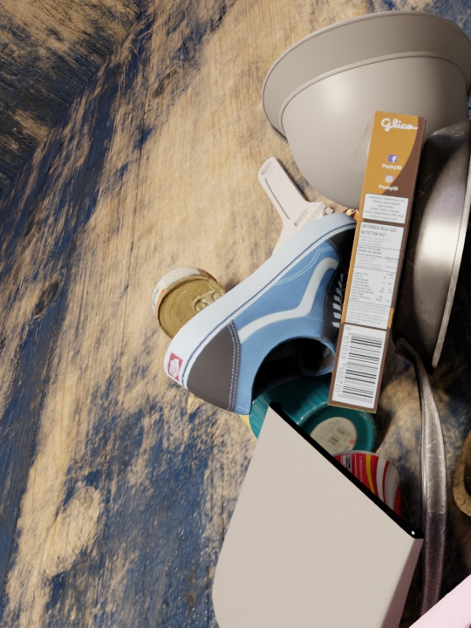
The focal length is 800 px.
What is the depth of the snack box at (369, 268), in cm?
74.6
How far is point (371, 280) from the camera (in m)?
0.53
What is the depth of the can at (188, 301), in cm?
93.1
